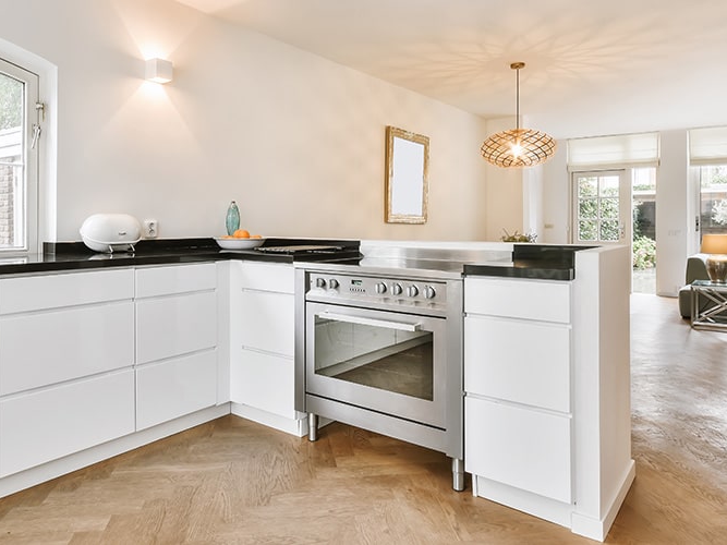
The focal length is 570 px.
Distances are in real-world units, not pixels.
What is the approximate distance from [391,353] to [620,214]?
7356 millimetres

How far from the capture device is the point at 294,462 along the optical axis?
7.90ft

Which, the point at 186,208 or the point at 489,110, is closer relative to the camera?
the point at 186,208

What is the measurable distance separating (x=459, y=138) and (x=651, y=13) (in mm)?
3029

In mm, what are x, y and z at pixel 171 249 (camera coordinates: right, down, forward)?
(-1112, -136, 3215)

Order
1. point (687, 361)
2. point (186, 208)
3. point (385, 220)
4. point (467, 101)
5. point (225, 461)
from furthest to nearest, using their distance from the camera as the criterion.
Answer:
point (467, 101), point (385, 220), point (687, 361), point (186, 208), point (225, 461)

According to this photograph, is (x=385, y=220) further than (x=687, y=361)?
Yes

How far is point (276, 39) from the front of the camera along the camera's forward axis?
13.2 feet

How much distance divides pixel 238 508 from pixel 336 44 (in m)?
3.36

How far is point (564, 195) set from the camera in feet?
29.5

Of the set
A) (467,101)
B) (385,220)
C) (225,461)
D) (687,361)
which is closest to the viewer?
(225,461)

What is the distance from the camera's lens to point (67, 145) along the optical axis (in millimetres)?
2689

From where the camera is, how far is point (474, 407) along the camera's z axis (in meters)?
2.10

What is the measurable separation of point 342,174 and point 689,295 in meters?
4.08

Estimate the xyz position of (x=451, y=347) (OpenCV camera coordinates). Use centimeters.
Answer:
(32, 27, 214)

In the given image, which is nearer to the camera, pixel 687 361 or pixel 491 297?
pixel 491 297

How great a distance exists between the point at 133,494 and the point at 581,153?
27.4 ft

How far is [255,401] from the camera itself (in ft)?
9.21

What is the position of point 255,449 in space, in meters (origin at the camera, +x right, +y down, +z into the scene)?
(-0.49, 0.79, 2.53)

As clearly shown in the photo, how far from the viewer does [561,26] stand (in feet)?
13.2

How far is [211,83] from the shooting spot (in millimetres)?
3507

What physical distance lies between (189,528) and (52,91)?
83.6 inches

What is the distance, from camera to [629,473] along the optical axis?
2273 millimetres
